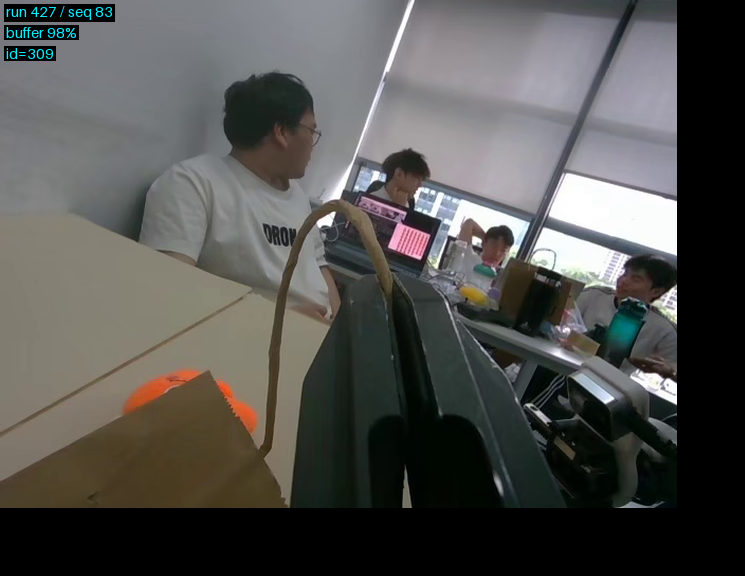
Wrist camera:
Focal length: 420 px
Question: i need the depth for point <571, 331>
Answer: about 128.7 cm

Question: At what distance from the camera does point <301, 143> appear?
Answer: about 106.9 cm

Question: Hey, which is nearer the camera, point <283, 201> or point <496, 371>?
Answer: point <496, 371>

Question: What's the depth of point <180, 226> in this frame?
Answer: about 95.6 cm

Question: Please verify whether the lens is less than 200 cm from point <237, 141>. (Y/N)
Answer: Y

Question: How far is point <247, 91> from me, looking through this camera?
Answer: about 102.3 cm

